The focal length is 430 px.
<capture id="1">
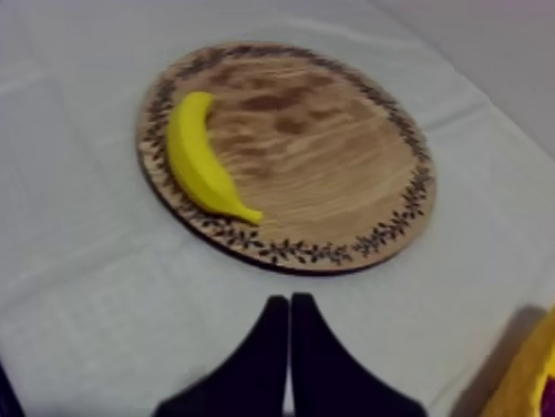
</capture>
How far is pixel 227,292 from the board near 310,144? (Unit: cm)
Around 17.9 cm
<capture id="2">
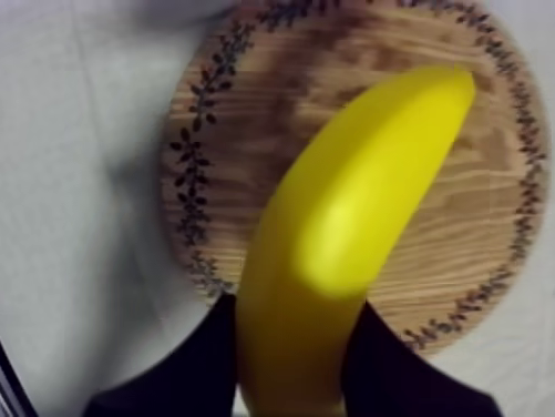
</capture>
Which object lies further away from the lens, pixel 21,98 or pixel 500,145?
Pixel 500,145
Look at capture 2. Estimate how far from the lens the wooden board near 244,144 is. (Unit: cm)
Around 28.1 cm
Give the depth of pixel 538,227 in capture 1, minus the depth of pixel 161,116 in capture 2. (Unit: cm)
18.2 cm
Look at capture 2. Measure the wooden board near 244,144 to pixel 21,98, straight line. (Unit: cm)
Around 16.3 cm
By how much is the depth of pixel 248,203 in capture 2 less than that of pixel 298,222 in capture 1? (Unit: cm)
7.2 cm
